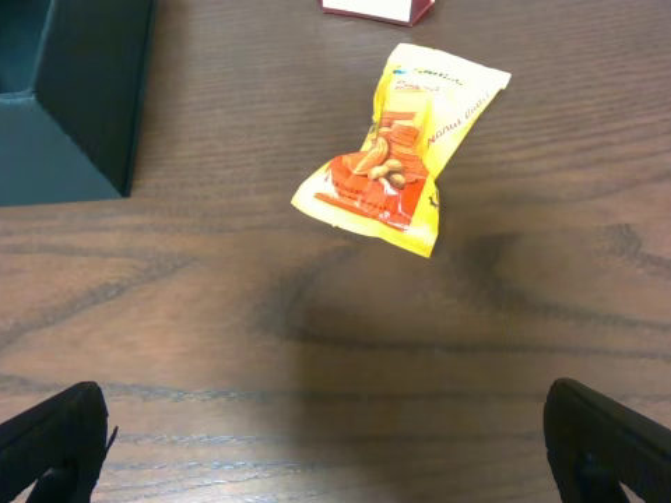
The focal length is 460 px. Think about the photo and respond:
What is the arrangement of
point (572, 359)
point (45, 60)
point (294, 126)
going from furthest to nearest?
point (294, 126), point (572, 359), point (45, 60)

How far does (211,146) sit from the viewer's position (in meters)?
0.24

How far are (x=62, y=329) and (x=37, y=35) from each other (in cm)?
19.5

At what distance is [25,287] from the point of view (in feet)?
0.70

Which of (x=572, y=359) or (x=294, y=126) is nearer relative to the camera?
(x=572, y=359)

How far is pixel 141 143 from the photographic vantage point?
0.25 m

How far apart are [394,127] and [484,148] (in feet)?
0.21

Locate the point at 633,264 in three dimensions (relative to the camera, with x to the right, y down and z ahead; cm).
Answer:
(14.0, 0.6, 21.6)

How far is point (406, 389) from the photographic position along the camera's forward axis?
0.641 ft

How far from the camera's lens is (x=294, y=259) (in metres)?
0.22

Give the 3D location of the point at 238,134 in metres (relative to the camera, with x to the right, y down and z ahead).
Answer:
(-0.054, -0.064, 0.248)

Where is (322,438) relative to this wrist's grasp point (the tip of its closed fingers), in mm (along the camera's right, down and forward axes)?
(-2, 43, 93)

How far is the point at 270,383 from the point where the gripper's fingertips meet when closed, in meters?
0.11

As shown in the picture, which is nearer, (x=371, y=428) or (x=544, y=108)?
(x=371, y=428)

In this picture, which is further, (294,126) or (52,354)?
(294,126)

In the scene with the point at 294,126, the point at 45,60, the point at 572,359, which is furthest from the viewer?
the point at 294,126

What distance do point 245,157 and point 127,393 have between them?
12.9 centimetres

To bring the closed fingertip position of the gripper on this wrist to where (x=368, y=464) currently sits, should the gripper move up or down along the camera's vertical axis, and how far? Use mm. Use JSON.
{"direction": "down", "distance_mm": 52}

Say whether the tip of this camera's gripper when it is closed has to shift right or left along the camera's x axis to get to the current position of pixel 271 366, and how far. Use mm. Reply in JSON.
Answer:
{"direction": "left", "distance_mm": 24}

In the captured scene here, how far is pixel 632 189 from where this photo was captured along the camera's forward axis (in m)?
0.23

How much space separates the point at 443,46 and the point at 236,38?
0.13 m

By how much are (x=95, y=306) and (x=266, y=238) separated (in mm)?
87

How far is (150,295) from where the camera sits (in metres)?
0.21

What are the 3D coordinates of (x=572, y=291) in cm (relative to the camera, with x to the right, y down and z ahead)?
(10.9, 1.8, 21.2)

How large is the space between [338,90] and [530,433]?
0.648 feet

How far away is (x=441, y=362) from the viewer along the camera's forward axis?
0.20 metres

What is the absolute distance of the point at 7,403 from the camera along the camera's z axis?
0.19m
